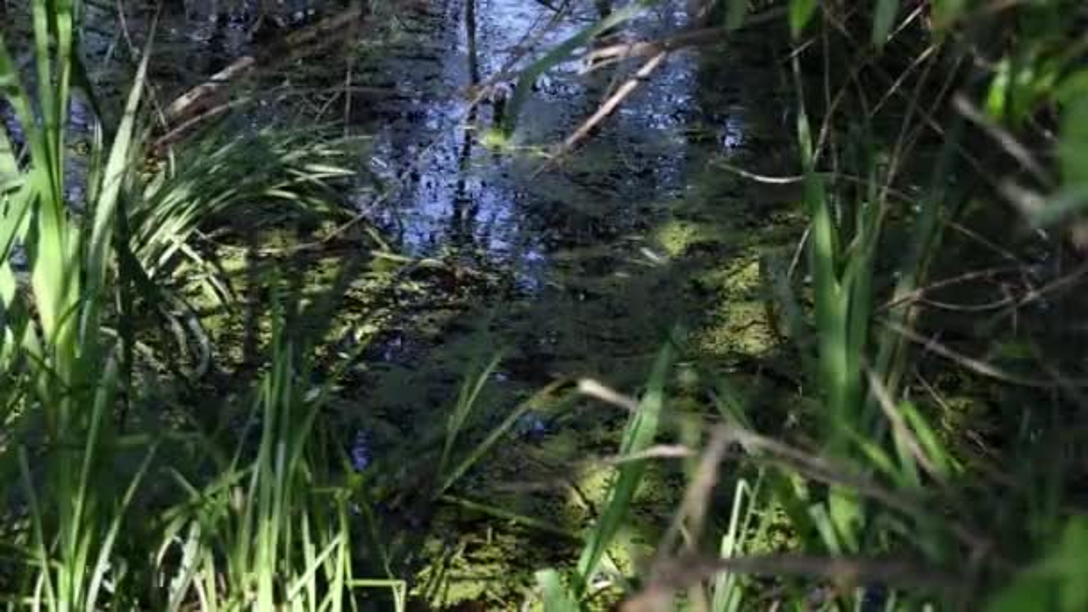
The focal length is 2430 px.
> Guess how far the dead stick in water at pixel x=673, y=42 is from the lens. [m] Just the number.
4.18
> Depth to pixel x=72, y=278, please. [m] Just the number.
5.19
> How far is pixel x=1047, y=42 away from the dead stick in water at pixel x=673, y=42, in m? Just the number.
0.87
